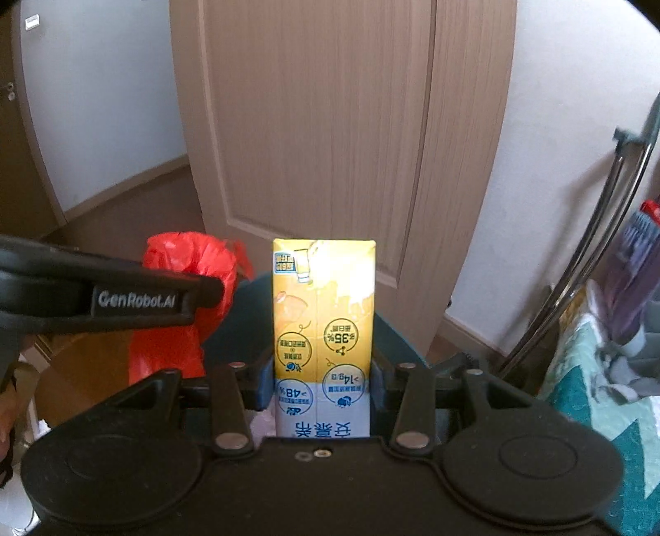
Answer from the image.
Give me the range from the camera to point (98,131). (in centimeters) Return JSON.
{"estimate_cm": 127.1}

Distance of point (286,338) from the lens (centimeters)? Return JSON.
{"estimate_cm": 11.6}

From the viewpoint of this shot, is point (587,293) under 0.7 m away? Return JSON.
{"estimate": true}

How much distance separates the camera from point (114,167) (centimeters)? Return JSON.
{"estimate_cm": 147.3}

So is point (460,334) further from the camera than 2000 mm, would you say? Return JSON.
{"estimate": false}

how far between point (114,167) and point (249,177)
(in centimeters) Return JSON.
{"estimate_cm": 139.9}

